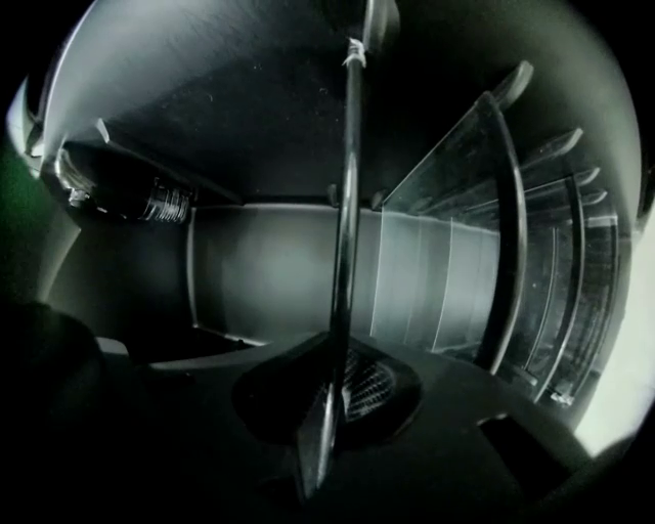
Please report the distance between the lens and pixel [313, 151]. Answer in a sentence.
The distance from the camera to pixel [313, 151] is 5.1 in.
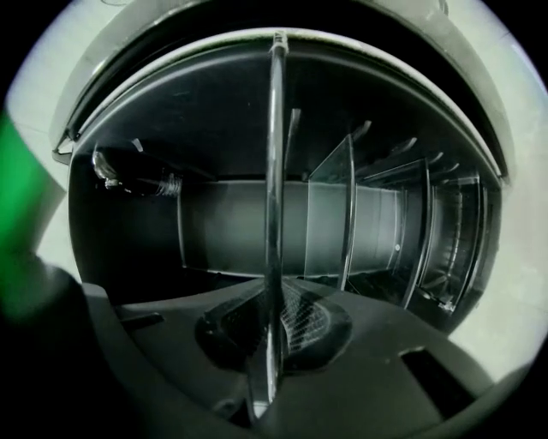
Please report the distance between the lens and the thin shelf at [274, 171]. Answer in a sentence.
The distance from the camera to the thin shelf at [274, 171] is 3.1 in.
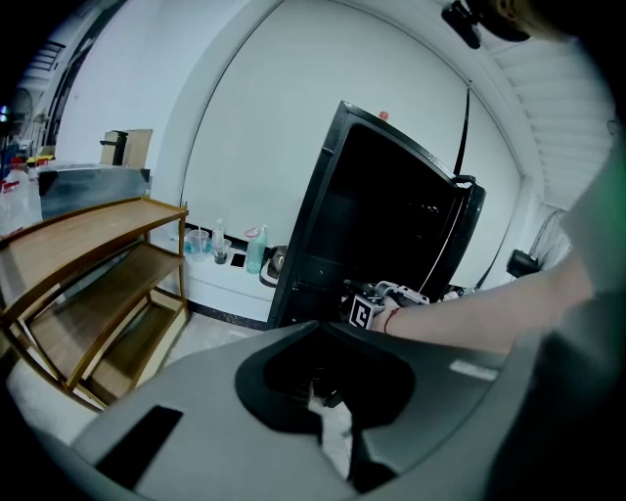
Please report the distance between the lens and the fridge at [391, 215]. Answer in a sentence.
The distance from the camera to the fridge at [391, 215] is 20.0 in.
